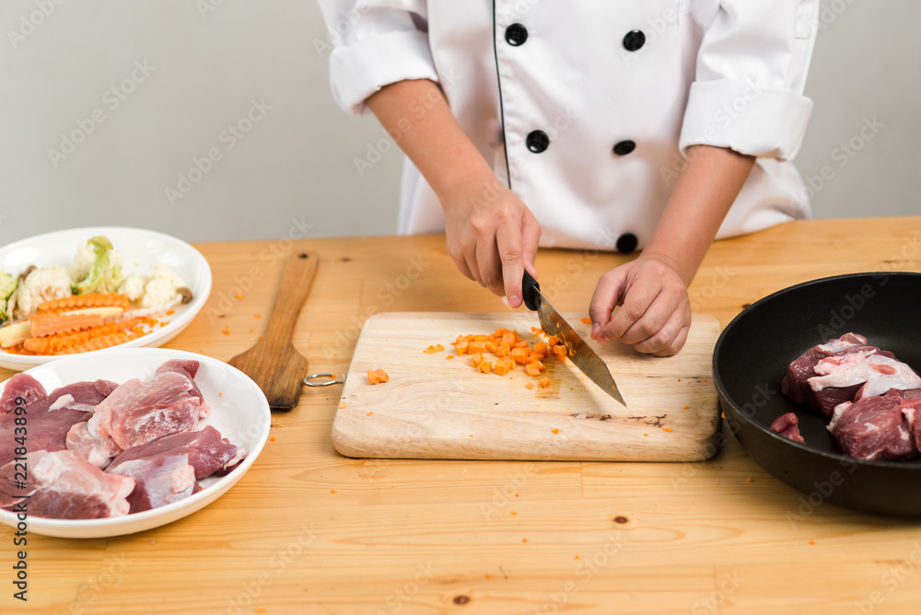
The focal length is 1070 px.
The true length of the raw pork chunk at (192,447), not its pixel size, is 0.103 m.
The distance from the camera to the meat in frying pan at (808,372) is 0.849 m.
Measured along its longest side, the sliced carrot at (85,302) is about 0.087 m.
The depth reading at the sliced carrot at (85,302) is 1.031 m.
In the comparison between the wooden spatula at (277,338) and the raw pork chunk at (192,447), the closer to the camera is the raw pork chunk.
